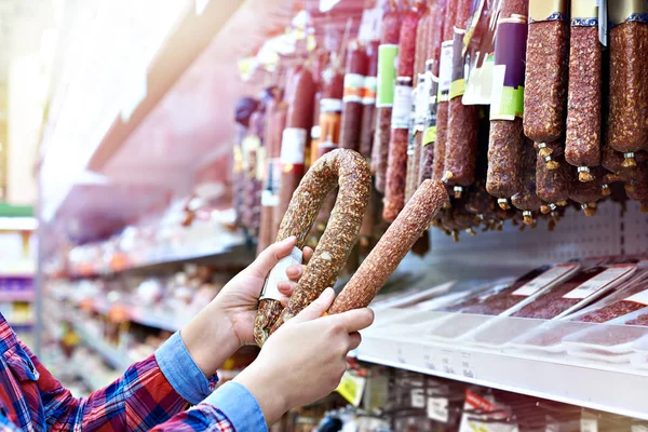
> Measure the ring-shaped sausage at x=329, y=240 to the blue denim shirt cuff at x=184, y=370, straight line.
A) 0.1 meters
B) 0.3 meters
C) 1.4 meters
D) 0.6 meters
B
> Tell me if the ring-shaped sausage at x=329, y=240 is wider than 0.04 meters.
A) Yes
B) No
A
